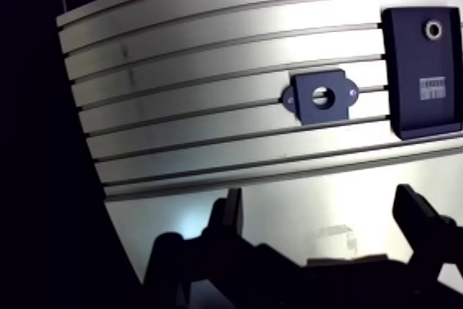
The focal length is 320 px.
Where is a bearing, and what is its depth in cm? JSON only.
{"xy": [433, 29], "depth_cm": 42.2}
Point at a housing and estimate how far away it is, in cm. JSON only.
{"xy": [304, 99], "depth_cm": 45.4}
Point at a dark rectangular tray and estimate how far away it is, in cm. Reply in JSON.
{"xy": [423, 115], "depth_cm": 47.8}
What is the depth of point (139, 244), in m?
0.573
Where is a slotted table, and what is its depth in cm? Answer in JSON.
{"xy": [205, 106], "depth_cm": 48.4}
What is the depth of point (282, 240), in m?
0.568
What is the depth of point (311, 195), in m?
0.532
